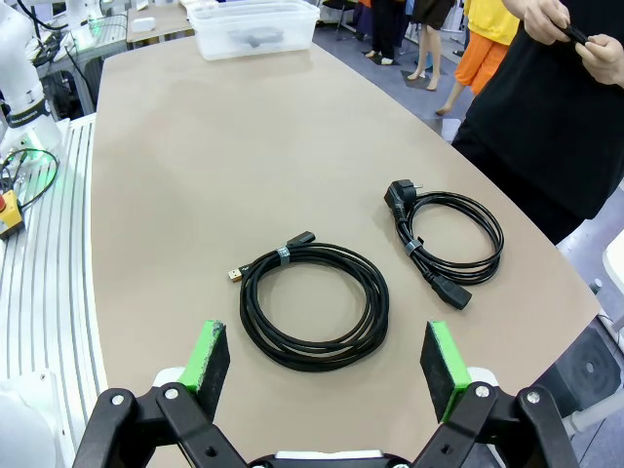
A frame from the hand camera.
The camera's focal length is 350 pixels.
Depth check: which is nearer the camera, the thin coil at (379,307) or the chunky-plug coil at (492,239)?
=> The thin coil
Estimate the camera's range to point (380,187).
=> Around 49.6 centimetres
Depth estimate for point (47,448), please.
=> Around 31.8 centimetres
how much behind point (234,223) is point (413,69)
=> Around 266.3 centimetres
Which one is less deep in the scene, point (460,83) or point (529,283)?
=> Point (529,283)
I'd like the distance from the camera to point (342,19).
=> Around 364.7 centimetres
